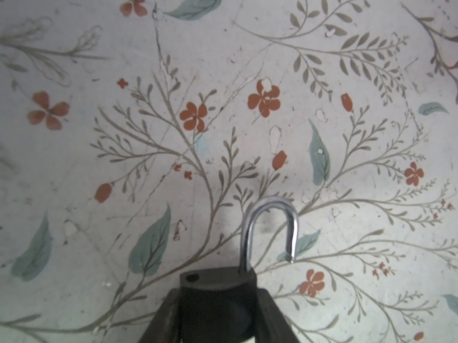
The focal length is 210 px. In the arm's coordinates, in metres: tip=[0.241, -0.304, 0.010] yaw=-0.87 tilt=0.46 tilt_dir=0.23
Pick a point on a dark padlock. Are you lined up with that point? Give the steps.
Dark padlock: at (218, 293)
Spot straight below the gripper: (216, 301)
Offset right in the image ≈ -0.003 m
Offset up in the image ≈ 0.013 m
Image right, in the arm's axes = (cos(yaw), sin(yaw)) = (cos(-0.87), sin(-0.87)) = (0.645, -0.764)
Image up, in the arm's axes = (-sin(yaw), cos(yaw)) = (0.764, 0.645)
Move = offset right × image right + offset up × image up = -0.003 × (0.645, -0.764) + 0.013 × (0.764, 0.645) = (0.008, 0.011) m
New position = tip + move = (0.241, -0.304) + (0.008, 0.011) = (0.249, -0.293) m
Length of the move = √(0.008² + 0.011²) = 0.014 m
Lined up (within 0.02 m)? 0.014 < 0.02, so yes
